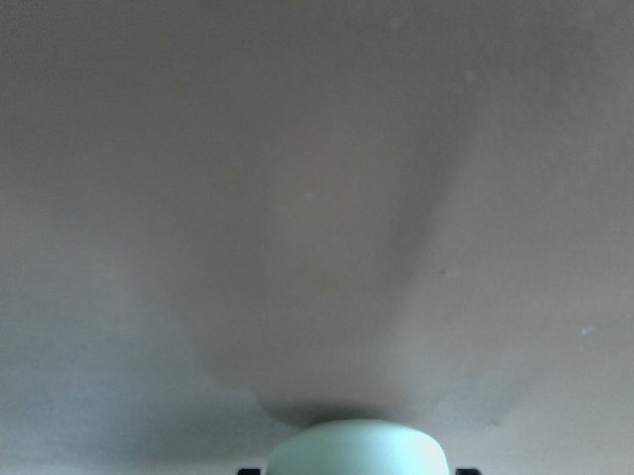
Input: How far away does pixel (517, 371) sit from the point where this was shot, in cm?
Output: 12.8 centimeters from the camera.
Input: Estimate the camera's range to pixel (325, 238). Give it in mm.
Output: Estimated at 82 millimeters.
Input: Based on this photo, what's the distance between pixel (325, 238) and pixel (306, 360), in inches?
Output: roughly 1.9 inches
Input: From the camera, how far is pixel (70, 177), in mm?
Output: I'd say 70 millimeters.
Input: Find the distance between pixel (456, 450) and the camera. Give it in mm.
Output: Around 184 millimeters.
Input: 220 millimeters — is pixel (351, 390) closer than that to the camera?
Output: Yes
